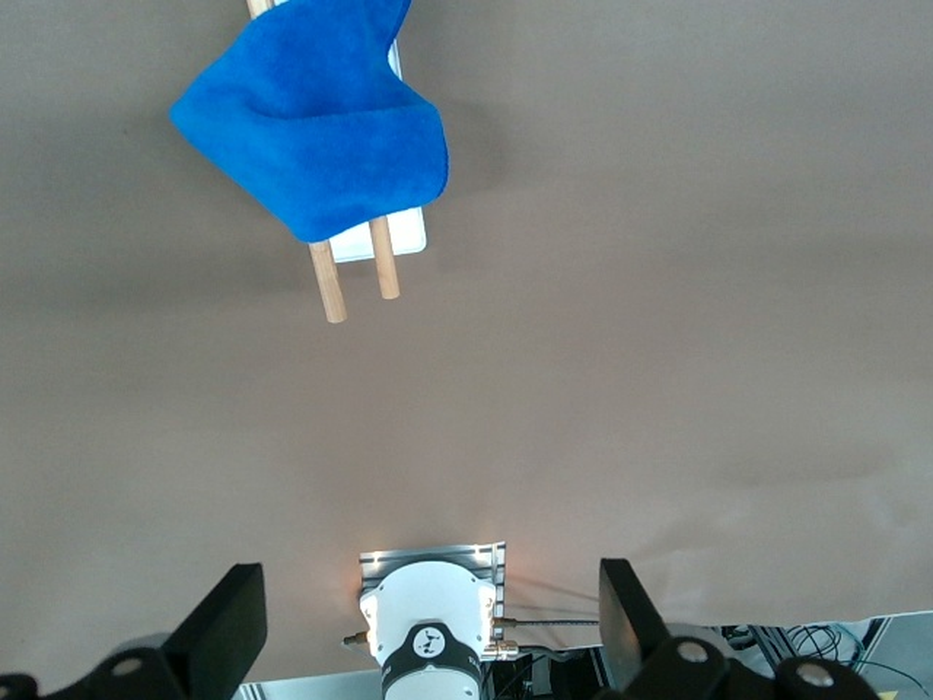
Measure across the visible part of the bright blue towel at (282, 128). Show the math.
True size ~ 14.4 cm
Edges: (206, 155), (405, 85)
Apparent size = sqrt((405 - 206)**2 + (155 - 85)**2) = 211 px
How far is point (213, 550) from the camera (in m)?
0.70
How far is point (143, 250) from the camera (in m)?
0.51
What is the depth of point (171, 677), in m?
0.10
